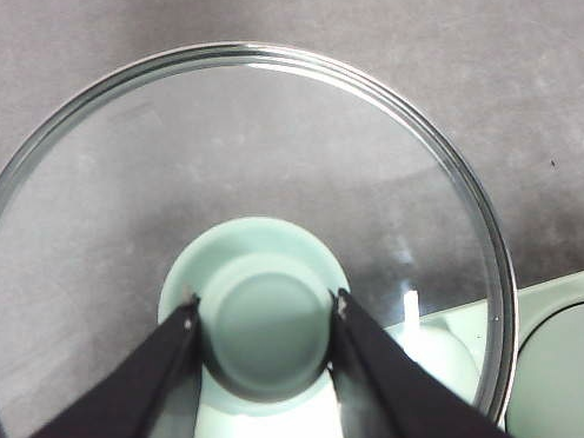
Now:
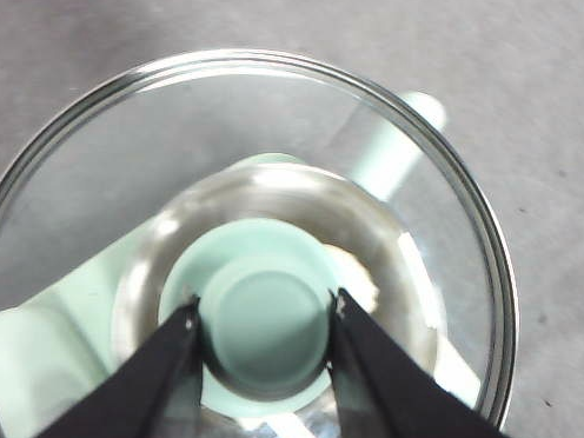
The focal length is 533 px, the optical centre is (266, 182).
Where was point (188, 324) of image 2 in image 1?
on the gripper
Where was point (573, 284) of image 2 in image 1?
out of view
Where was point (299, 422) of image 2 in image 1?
out of view
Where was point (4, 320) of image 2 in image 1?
[433, 335]
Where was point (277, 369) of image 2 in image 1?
moved
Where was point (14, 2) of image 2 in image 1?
[421, 38]
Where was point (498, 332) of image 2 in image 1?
moved
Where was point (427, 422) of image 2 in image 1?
on the gripper
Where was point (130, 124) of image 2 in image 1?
[496, 180]
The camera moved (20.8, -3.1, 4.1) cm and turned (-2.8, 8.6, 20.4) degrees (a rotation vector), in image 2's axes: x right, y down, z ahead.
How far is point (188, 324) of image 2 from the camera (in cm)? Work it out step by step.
Same point in image 1: it moves with the camera, so can't triangulate
Depth by eye ≈ 10.3 cm
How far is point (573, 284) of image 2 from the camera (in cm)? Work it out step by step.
Same point in image 1: out of view, so can't triangulate
Depth by eye ≈ 43.2 cm
